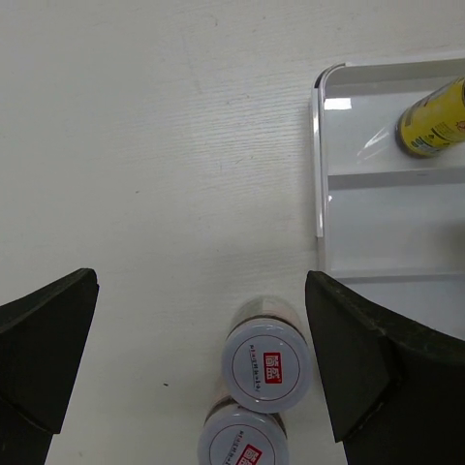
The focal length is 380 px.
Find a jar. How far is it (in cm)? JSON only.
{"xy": [265, 354], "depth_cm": 24.9}
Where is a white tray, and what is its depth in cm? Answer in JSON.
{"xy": [397, 213], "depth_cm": 31.9}
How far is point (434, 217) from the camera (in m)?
0.32
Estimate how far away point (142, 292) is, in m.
0.36
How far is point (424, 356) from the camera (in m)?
0.07
